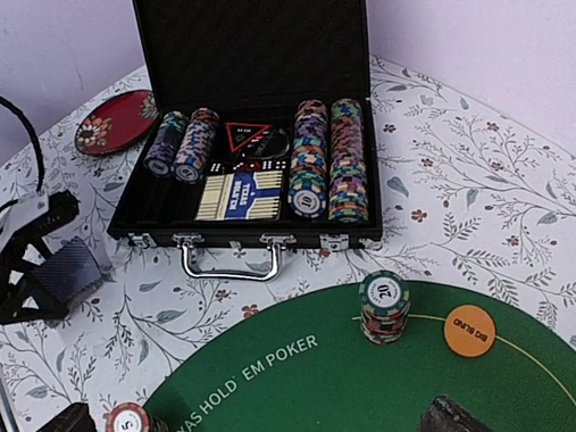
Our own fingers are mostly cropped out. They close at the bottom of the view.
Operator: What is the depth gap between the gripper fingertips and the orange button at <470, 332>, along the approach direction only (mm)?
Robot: Estimated 165 millimetres.
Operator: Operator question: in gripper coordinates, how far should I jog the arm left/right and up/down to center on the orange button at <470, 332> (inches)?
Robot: Move 7 inches right and 5 inches down.
